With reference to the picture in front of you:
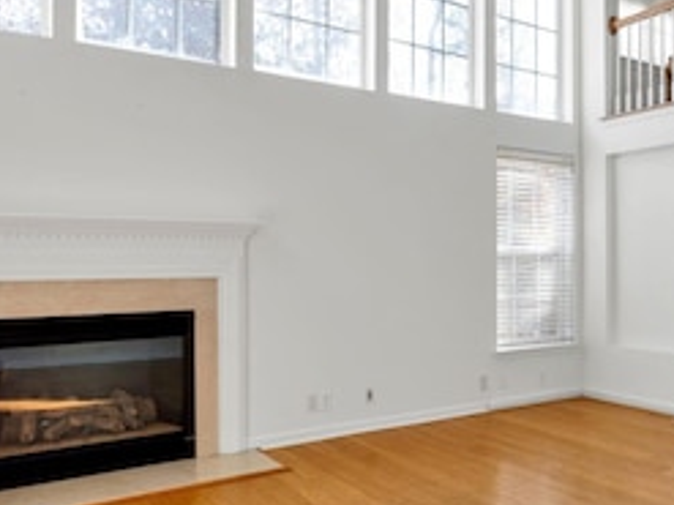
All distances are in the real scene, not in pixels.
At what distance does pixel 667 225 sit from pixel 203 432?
3.99 m

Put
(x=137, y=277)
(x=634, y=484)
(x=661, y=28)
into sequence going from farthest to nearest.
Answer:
1. (x=661, y=28)
2. (x=137, y=277)
3. (x=634, y=484)

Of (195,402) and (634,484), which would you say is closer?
(634,484)

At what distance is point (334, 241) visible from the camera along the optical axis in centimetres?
542

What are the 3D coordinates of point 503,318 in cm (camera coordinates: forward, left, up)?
(621, -151, -58)

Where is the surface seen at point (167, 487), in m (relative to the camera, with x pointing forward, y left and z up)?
(4.36, 0.88, -1.32)

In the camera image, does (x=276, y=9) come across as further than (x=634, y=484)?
Yes

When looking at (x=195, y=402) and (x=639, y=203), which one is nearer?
(x=195, y=402)

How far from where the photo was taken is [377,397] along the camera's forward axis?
5.54 meters

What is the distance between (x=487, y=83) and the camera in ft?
19.8

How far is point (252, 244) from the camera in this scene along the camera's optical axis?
16.9ft

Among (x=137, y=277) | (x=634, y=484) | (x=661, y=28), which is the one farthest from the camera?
(x=661, y=28)

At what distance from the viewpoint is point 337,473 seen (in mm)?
4467

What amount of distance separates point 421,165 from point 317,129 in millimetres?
916

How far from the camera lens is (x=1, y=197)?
4.51 metres

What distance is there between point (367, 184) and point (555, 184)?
2057 millimetres

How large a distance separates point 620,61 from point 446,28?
68.3 inches

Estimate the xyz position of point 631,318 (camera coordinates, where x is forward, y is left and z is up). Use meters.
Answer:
(6.07, -2.68, -0.59)

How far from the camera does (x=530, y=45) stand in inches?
256

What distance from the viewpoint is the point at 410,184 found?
18.7 ft

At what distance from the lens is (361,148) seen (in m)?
5.51

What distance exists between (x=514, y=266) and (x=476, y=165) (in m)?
1.00

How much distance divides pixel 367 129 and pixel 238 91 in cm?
99
